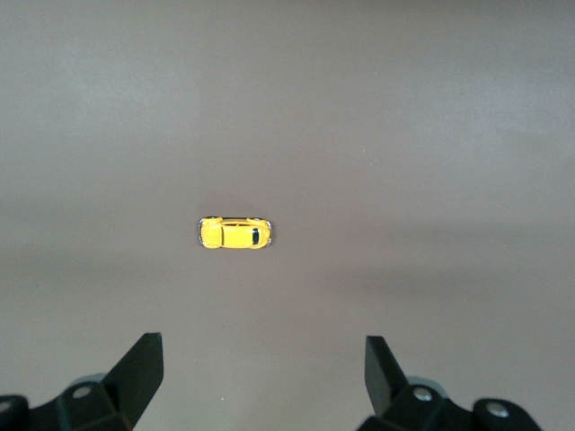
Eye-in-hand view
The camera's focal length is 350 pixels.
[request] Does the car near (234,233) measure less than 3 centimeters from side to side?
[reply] no
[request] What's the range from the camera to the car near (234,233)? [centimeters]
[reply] approx. 51.0 centimeters
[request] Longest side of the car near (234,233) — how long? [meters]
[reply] approx. 0.109 meters
